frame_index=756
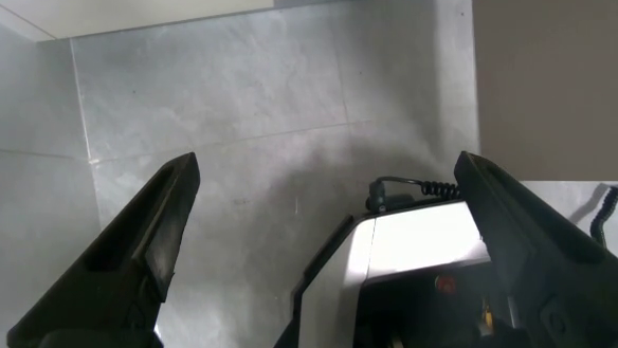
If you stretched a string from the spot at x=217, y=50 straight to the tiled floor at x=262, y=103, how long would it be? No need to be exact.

0.15 m

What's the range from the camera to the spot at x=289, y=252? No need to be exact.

0.75 m

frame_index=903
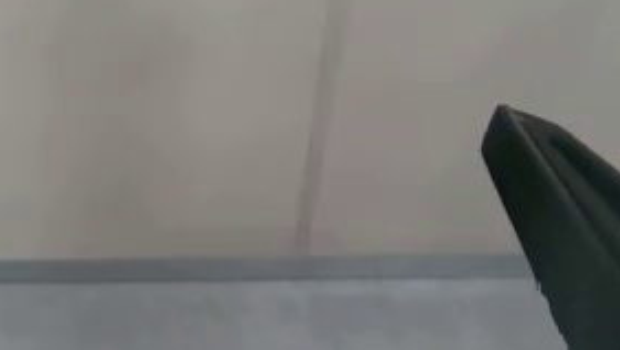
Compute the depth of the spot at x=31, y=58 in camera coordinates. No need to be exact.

0.58 m

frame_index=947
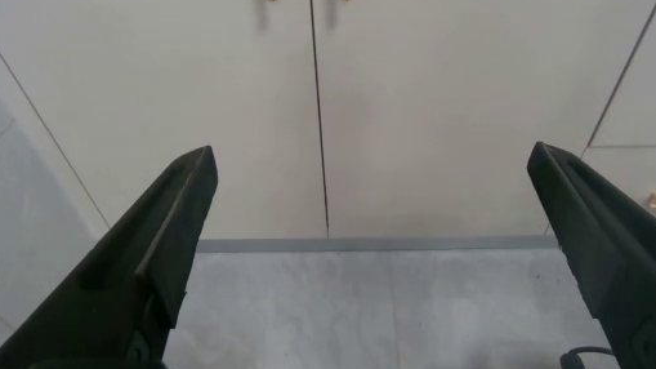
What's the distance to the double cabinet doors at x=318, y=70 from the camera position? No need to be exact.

0.55 m

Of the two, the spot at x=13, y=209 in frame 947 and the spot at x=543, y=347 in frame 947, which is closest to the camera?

the spot at x=13, y=209 in frame 947

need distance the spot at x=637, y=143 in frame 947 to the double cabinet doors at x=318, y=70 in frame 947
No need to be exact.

0.51 m

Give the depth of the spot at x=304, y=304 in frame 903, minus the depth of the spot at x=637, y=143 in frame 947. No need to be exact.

0.27 m

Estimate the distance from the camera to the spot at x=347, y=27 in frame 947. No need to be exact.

0.51 m

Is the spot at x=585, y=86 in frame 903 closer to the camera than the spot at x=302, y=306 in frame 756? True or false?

false

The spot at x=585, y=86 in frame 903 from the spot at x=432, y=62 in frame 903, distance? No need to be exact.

0.16 m

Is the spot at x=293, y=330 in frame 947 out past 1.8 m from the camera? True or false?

false

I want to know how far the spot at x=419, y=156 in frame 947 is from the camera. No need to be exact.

0.66 m

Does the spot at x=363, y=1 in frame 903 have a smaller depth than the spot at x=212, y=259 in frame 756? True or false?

true

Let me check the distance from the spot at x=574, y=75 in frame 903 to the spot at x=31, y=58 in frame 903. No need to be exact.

0.50 m

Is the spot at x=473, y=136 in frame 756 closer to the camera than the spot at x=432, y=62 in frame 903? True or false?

false

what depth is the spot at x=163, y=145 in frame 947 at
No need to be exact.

0.64 m

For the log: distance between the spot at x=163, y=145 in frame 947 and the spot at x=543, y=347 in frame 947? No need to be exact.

0.73 m

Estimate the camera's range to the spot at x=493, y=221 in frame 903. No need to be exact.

0.86 m

